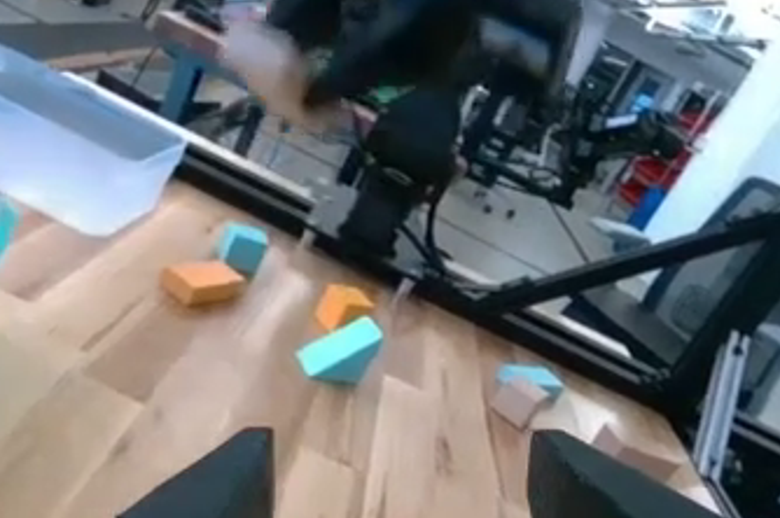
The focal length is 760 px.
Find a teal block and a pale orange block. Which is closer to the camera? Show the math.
Teal block: pixel (337, 355), depth ~ 51.8 cm
Pale orange block: pixel (344, 306), depth ~ 58.0 cm
Comparison: 51.8 < 58.0
Closer to the camera: teal block
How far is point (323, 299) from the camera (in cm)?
64.1
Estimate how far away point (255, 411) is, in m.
0.45
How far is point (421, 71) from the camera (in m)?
0.34
